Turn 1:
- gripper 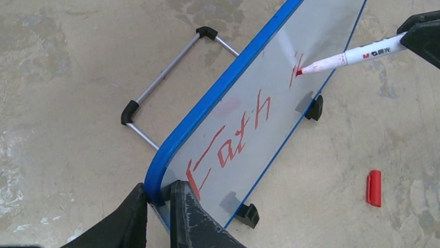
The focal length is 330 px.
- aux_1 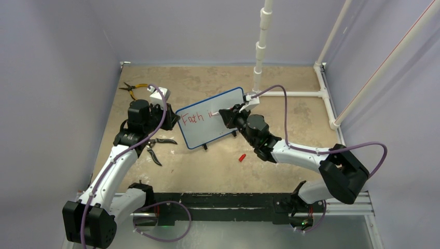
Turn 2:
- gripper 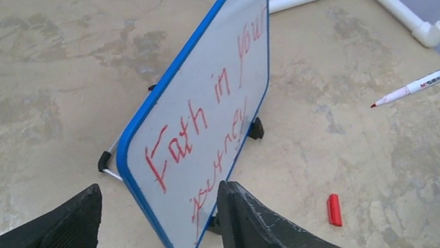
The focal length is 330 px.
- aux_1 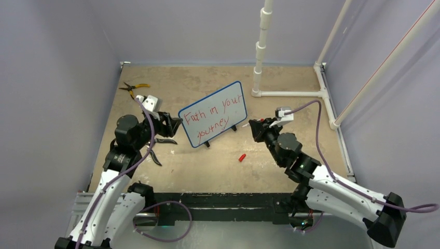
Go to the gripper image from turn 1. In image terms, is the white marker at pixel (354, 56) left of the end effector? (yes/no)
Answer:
no
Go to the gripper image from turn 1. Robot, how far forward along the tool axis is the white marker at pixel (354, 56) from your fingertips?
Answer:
Around 9.1 centimetres forward.
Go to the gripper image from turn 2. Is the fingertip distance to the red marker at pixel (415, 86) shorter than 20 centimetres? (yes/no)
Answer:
no
